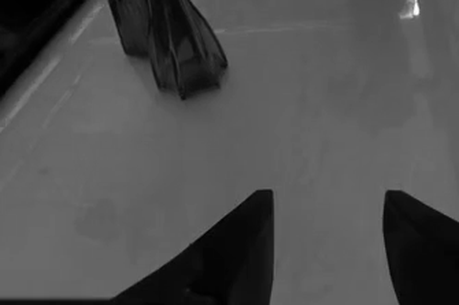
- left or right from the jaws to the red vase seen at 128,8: left
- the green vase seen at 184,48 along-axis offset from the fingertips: 0.260 m
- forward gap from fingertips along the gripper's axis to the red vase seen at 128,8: 0.312 m
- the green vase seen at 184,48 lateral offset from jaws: left by 0.098 m
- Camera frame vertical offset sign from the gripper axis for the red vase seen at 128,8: up
